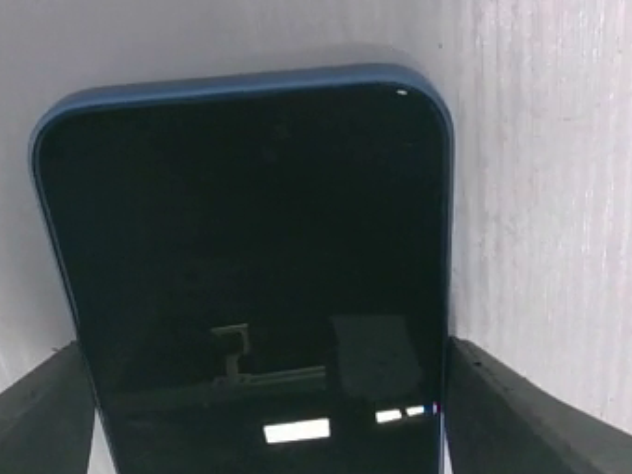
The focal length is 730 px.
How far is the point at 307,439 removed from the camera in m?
0.155

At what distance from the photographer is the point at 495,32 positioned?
0.408ft

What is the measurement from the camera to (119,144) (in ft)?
0.392

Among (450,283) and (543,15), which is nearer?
(543,15)

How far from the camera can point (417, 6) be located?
0.121m

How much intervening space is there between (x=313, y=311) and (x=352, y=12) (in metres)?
0.055

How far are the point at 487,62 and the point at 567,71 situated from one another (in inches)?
0.56

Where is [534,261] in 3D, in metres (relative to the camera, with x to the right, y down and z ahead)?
(0.043, 0.005, 0.146)

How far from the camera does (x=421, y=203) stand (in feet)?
0.419

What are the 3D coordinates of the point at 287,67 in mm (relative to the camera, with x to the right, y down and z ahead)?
(-5, -29, 124)

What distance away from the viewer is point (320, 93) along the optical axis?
118 mm

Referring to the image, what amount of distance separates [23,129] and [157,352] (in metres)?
0.049

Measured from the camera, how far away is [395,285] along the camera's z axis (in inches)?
5.35

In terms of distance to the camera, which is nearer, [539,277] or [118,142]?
[118,142]

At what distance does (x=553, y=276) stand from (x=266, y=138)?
0.220ft

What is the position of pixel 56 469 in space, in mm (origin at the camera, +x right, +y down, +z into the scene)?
(-42, 37, 113)

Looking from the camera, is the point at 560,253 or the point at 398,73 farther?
the point at 560,253

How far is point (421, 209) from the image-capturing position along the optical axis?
0.128 m

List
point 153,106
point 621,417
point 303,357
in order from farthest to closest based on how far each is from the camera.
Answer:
point 621,417 → point 303,357 → point 153,106

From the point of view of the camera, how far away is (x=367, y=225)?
0.130m

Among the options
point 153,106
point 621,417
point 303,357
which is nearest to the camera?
point 153,106

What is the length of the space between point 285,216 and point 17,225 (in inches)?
2.02
